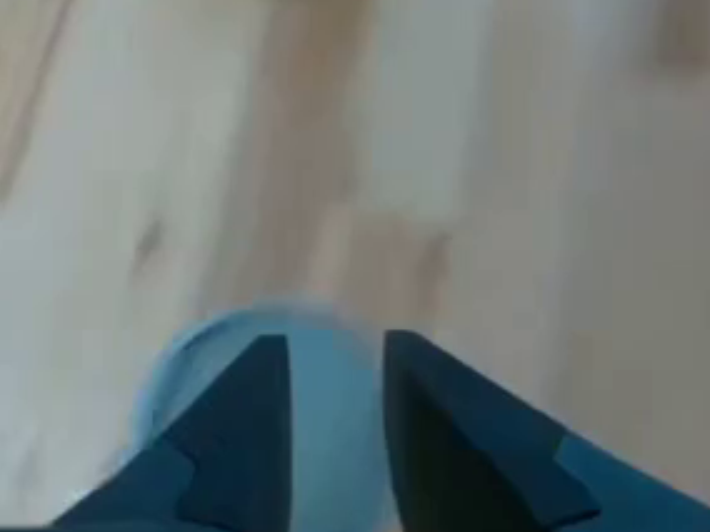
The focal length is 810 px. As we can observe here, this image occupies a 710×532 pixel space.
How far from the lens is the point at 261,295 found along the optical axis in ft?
0.908

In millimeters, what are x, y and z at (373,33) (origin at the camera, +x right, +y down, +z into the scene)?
(6, -88, 304)

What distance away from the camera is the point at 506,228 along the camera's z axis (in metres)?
0.293

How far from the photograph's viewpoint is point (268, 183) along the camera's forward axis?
28.6cm

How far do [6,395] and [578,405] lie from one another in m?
0.190

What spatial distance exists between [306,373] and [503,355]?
0.067 metres

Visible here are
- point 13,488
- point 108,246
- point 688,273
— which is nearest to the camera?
point 13,488

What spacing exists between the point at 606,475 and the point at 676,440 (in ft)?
0.762

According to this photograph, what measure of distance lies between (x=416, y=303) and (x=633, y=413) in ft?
0.262

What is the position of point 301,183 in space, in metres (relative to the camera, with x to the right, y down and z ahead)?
(-0.020, -0.029, 0.288)

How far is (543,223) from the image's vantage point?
29.5 cm

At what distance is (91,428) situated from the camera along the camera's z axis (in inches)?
10.24

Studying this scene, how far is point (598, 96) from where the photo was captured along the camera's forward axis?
0.309m

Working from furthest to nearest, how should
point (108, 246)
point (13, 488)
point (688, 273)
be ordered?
point (688, 273) → point (108, 246) → point (13, 488)

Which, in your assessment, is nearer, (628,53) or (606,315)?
(606,315)

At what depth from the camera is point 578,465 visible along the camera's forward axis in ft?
0.234

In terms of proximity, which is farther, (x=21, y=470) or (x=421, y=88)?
(x=421, y=88)

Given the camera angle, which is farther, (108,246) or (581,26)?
(581,26)

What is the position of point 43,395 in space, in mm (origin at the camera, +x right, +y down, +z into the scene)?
(-104, 43, 260)

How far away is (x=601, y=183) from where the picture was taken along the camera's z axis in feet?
0.989

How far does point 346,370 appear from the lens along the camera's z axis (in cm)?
27.3
